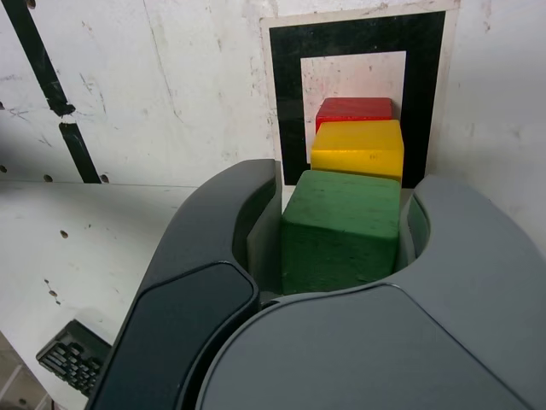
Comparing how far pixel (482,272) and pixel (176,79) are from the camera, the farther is pixel (176,79).
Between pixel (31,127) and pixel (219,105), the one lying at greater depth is pixel (31,127).
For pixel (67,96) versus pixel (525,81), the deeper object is pixel (67,96).
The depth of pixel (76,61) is 242 millimetres.
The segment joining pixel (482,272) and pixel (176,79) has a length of 220 millimetres.
